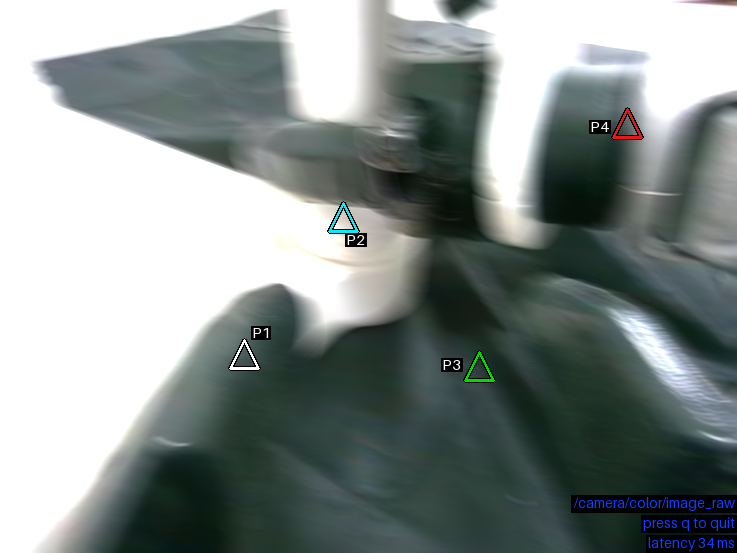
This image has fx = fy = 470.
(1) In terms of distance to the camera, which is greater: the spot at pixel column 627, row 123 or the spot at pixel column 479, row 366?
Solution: the spot at pixel column 479, row 366
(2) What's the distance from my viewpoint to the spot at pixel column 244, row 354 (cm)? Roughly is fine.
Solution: about 7 cm
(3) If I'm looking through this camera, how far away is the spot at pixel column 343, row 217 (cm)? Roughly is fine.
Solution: about 16 cm
